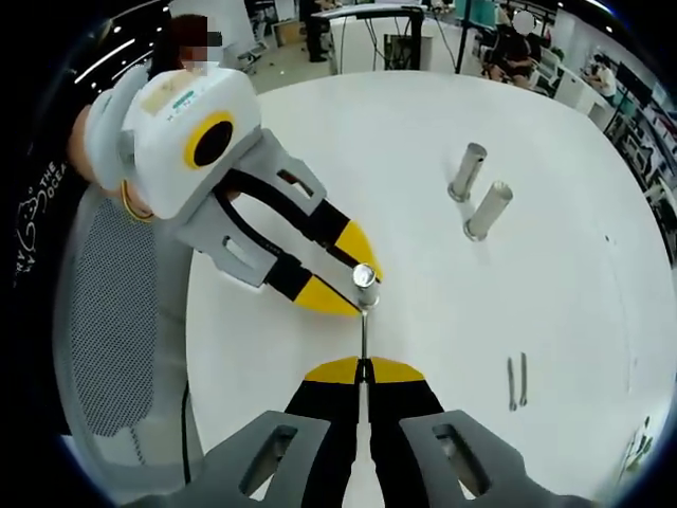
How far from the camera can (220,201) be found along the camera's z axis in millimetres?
110

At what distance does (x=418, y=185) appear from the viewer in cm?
22.3

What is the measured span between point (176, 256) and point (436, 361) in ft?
1.103

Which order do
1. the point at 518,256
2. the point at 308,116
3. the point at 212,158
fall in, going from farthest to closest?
the point at 308,116 → the point at 518,256 → the point at 212,158

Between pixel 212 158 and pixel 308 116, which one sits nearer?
pixel 212 158

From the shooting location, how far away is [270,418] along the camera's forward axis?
5.2 cm

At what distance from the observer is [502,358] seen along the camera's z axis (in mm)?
148

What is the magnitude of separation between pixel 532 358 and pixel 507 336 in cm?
4.1

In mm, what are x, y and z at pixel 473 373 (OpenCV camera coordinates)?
(99, 94, 147)

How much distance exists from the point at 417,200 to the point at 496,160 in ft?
0.487

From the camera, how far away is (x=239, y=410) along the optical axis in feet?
0.487

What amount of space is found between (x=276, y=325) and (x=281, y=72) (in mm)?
3431

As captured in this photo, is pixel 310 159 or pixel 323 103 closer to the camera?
pixel 310 159

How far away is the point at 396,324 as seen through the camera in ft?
0.562

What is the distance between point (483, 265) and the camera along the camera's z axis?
0.600 feet

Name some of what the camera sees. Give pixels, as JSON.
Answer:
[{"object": "cotter pin", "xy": [365, 336]}]

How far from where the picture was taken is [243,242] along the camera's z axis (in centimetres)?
11.6

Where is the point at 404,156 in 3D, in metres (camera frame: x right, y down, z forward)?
(0.062, -0.122, 0.243)
